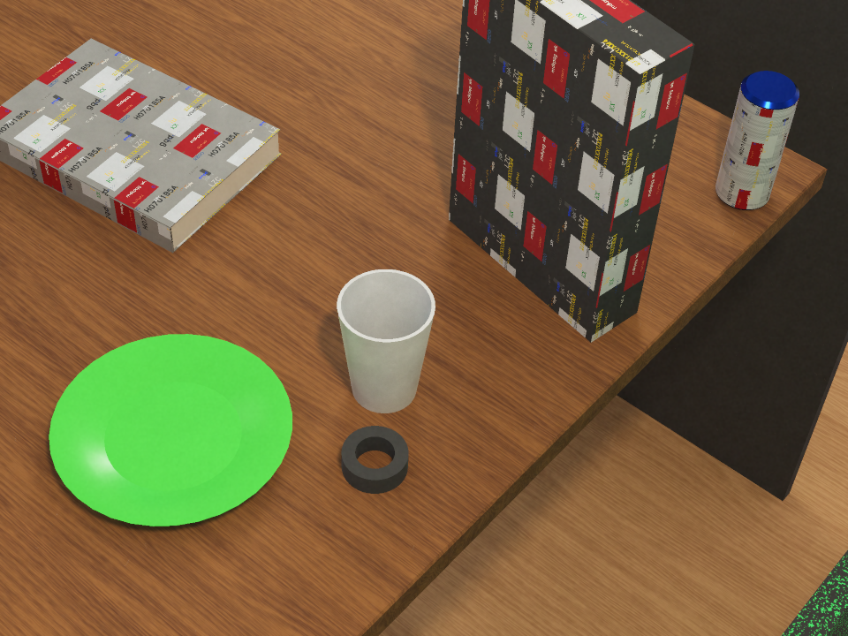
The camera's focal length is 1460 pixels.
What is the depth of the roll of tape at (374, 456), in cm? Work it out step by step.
Actual size ≈ 5.7 cm
Edges: (374, 426), (374, 493)
Size in the image = 493 - 426 = 67 px
Distance from the camera = focal length * actual size / size in the image = 1460 * 5.7 / 67 = 124.2 cm
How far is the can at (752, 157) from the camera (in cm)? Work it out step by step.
Actual size ≈ 13.8 cm
Edges: (740, 209), (774, 71)
Size in the image = sqrt((774 - 740)^2 + (209 - 71)^2) = 142 px
Distance from the camera = focal length * actual size / size in the image = 1460 * 13.8 / 142 = 141.9 cm
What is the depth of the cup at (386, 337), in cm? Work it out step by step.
Actual size ≈ 12.2 cm
Edges: (386, 269), (386, 412)
Size in the image = 412 - 269 = 143 px
Distance from the camera = focal length * actual size / size in the image = 1460 * 12.2 / 143 = 124.6 cm
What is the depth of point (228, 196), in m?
1.393
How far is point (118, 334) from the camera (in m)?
1.280
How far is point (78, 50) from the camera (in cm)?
148.6
